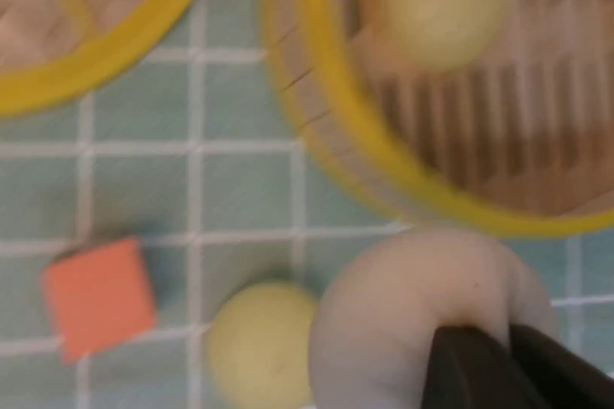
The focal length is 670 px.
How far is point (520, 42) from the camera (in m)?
0.308
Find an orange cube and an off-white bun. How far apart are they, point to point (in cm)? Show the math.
Orange cube: pixel (99, 297), depth ≈ 25.2 cm
Off-white bun: pixel (438, 278), depth ≈ 11.0 cm
Difference across the image ≈ 8.4 cm
Depth difference = 25.2 - 11.0 = 14.2 cm
Straight-line distance = sqrt(difference across the image^2 + depth difference^2) = sqrt(8.4^2 + 14.2^2) = 16.5 cm
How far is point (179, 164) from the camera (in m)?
0.294
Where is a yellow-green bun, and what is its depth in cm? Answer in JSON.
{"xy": [258, 334], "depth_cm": 26.8}
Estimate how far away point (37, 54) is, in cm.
26.2
